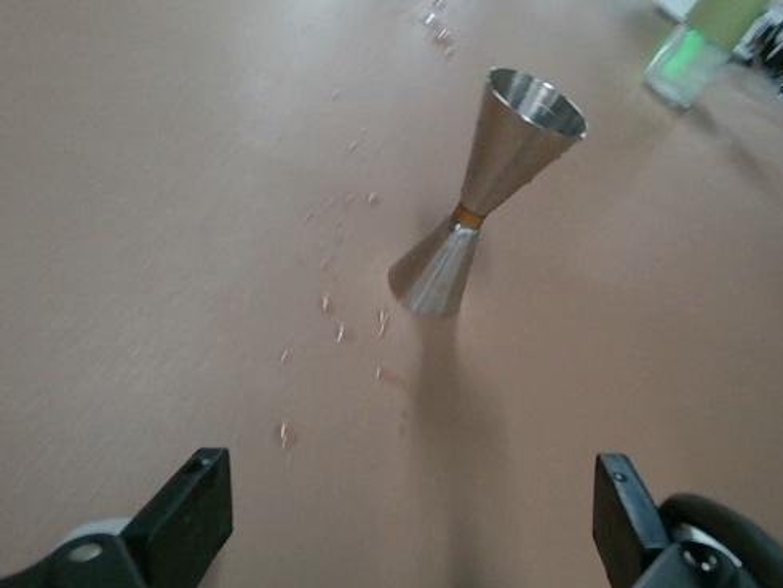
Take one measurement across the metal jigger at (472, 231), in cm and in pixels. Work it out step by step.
Real span: about 12.7 cm
Opposite edges: (430, 315), (548, 83)
Span in the image = sqrt((548 - 430)^2 + (315 - 83)^2) = 260 px
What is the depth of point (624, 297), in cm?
40.2
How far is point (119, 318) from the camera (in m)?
0.23
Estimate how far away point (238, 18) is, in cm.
44.0
